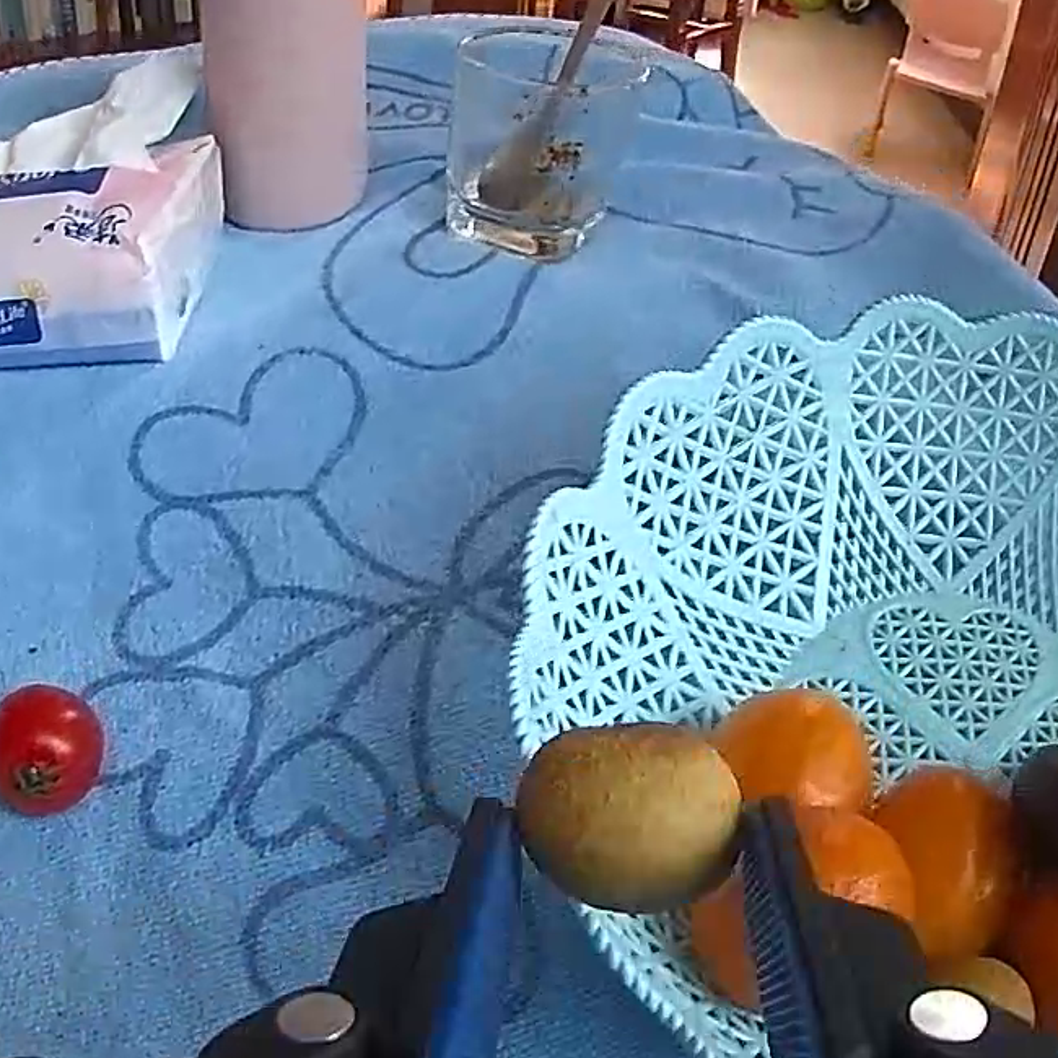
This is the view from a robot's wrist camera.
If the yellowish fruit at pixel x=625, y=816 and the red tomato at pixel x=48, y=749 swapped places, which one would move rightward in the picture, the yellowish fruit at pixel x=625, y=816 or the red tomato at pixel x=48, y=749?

the red tomato

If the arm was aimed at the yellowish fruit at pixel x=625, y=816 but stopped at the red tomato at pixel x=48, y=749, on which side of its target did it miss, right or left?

left

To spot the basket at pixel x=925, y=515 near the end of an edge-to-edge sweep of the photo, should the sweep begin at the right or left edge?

left

